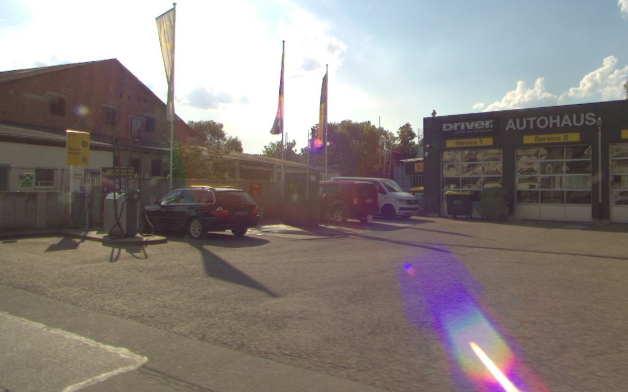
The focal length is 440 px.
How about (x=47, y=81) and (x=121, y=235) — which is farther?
(x=47, y=81)

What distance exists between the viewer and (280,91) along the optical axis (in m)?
22.5

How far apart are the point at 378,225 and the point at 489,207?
579 cm

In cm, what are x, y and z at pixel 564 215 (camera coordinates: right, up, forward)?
(1153, -86, 1944)

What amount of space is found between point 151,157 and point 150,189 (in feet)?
39.9

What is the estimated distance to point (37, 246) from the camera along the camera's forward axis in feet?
34.6

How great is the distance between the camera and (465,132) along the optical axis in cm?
2173

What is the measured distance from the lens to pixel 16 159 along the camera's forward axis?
62.8 ft

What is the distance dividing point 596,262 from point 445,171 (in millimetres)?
15370

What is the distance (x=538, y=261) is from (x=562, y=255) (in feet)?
5.44

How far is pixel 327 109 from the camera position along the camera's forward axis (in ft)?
77.9

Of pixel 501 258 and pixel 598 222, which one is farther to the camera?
pixel 598 222

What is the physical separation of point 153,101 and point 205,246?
30071 millimetres

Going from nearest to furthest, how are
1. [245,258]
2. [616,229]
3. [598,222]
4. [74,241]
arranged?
[245,258] < [74,241] < [616,229] < [598,222]

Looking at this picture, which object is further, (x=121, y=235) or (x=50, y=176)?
(x=50, y=176)

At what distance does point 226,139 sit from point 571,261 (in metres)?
24.3

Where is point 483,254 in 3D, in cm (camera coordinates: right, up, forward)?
(392, -131, 997)

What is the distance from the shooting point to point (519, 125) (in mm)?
20120

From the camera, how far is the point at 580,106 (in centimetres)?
1858

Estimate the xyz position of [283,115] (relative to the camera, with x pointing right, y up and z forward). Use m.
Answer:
(-1.45, 3.74, 21.47)

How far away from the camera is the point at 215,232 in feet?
47.7

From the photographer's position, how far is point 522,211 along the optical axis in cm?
2060

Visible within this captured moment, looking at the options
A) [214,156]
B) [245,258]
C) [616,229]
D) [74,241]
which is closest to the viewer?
[245,258]
